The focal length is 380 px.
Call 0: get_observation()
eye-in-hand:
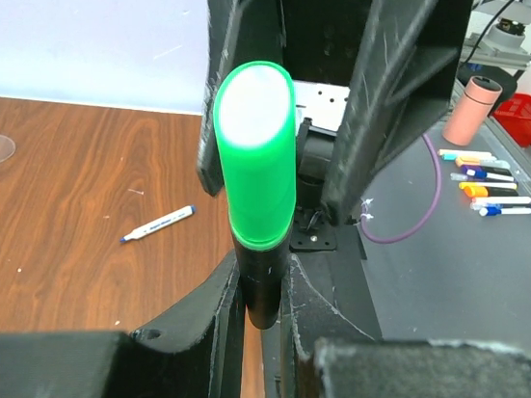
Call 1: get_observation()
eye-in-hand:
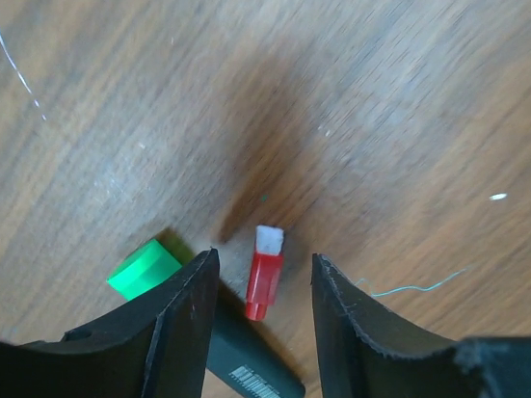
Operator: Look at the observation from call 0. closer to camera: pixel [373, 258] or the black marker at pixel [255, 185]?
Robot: The black marker at pixel [255, 185].
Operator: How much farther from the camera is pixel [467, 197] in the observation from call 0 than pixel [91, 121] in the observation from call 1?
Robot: 52.8 centimeters.
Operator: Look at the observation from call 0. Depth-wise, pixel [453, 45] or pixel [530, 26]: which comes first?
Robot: Pixel [453, 45].
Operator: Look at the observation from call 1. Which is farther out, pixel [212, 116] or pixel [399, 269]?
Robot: Pixel [399, 269].
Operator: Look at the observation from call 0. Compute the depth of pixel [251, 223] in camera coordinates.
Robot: About 8.7 centimeters.
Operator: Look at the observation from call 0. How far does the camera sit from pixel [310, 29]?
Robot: About 15.8 centimeters.
